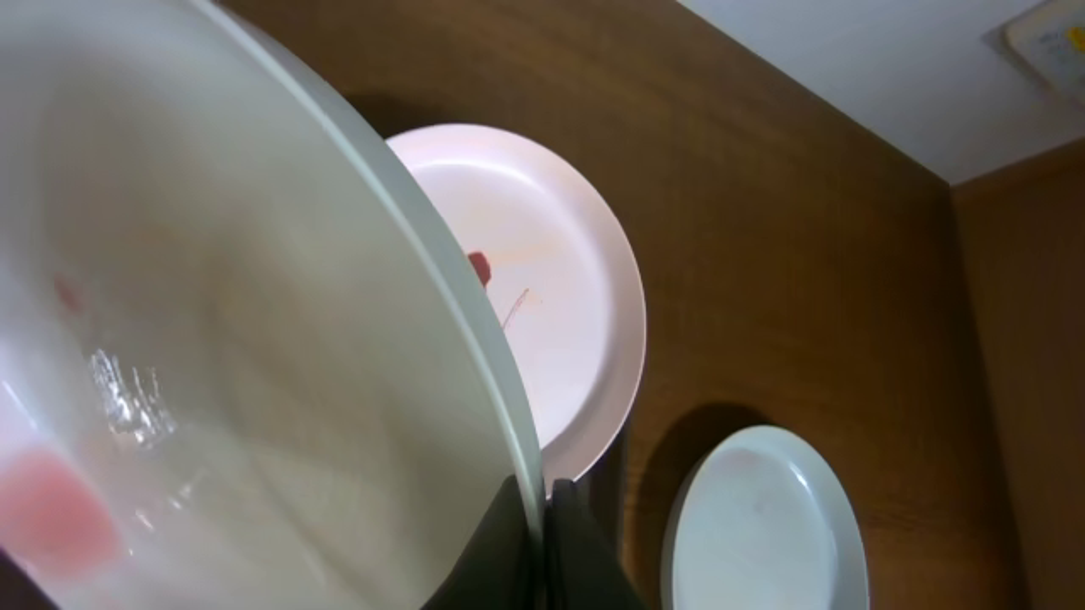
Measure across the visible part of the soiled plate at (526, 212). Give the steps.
Real size ≈ 17.0 cm
Edge pixels: (477, 126), (618, 429)
Apparent size = sqrt((618 - 477)^2 + (429 - 126)^2) = 334 px
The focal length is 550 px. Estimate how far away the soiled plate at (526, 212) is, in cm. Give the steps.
Distance = focal length * real size / apparent size = 550 * 17.0 / 334 = 28.0 cm
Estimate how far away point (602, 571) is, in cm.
6.2
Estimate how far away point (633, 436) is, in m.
0.335
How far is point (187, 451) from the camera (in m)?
0.136
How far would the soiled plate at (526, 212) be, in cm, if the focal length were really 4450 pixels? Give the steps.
Distance = focal length * real size / apparent size = 4450 * 17.0 / 334 = 226.5 cm
